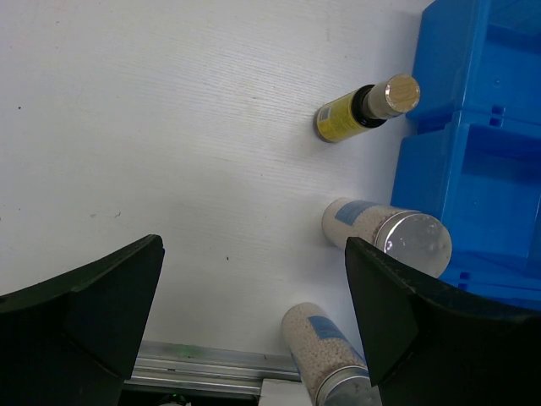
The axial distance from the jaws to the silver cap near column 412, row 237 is 6.0 centimeters.
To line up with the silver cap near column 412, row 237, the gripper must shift right.
